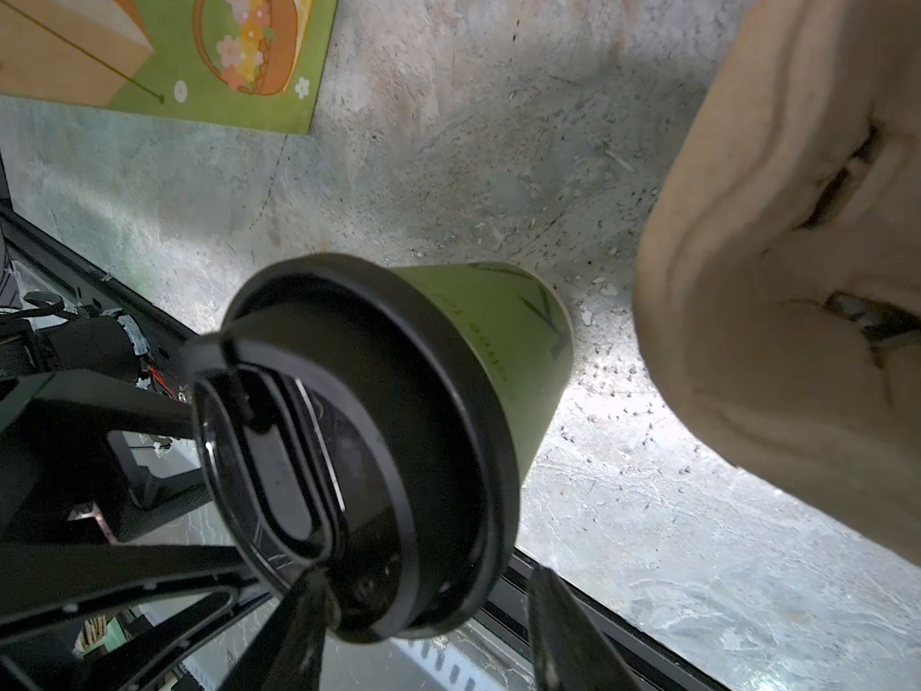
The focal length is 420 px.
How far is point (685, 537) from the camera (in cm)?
16.9
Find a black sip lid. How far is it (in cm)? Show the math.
Location: (357, 447)
Edge pixels: (274, 266), (437, 632)
Apparent span = √((437 − 274)² + (632 − 266)²) = 401 px
Actual span ≈ 8.1 cm
Depth = focal length × actual span / apparent span = 420 × 8.1 / 401 = 8.5 cm
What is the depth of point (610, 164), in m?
0.148
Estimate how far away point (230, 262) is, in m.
0.282
